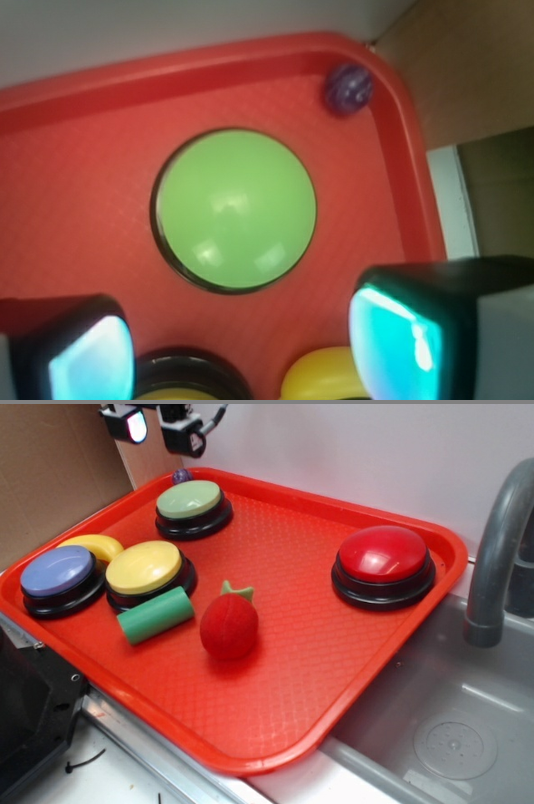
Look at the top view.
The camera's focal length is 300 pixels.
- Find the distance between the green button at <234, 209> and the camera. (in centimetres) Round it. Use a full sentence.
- The green button at <234, 209> lies at roughly 13 cm from the camera.
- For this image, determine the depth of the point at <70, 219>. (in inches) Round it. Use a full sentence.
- The estimated depth of the point at <70, 219> from the camera is 6 in.
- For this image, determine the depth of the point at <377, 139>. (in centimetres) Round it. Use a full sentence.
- From the viewpoint of this photo, the point at <377, 139> is 18 cm away.
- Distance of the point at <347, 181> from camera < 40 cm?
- Yes.
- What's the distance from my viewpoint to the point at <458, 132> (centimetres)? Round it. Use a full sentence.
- From the viewpoint of this photo, the point at <458, 132> is 15 cm away.
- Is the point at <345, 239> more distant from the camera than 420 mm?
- No.
